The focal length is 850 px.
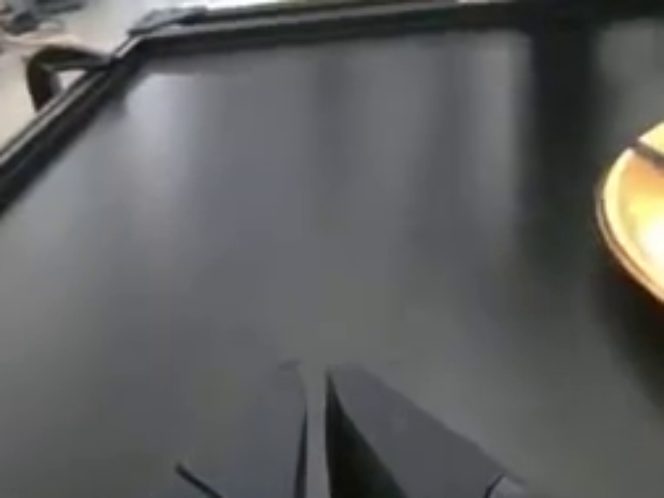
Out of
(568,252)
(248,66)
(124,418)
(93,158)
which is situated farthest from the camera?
(248,66)

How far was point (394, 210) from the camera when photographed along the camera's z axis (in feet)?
1.49

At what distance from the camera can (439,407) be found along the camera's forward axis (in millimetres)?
319

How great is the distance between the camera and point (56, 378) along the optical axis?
1.192ft

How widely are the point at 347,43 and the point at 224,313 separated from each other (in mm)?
390

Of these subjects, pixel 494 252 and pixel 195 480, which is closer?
pixel 195 480

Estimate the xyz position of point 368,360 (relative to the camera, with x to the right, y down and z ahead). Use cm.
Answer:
(1.4, 4.5, 34.9)

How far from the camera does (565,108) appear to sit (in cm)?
53.5

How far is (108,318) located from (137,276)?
0.04 m

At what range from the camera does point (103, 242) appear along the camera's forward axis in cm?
46.7

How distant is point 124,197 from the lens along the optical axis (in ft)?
1.69

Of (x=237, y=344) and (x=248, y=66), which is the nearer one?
(x=237, y=344)

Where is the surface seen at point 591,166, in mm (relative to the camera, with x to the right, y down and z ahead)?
(135, -44, 466)

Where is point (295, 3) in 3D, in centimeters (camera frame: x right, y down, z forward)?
(-3.6, -22.6, 78.8)

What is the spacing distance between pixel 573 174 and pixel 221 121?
0.833 feet

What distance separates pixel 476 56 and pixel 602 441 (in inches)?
16.04

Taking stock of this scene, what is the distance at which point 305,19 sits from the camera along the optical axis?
0.74 meters

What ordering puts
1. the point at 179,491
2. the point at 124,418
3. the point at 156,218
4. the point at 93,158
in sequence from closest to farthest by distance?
the point at 179,491, the point at 124,418, the point at 156,218, the point at 93,158

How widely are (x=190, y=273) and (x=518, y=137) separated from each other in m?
0.21

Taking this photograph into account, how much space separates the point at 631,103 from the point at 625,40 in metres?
0.12

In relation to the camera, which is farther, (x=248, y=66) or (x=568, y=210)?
(x=248, y=66)

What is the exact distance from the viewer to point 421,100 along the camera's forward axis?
58.3 centimetres

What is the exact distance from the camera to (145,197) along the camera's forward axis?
1.678 feet
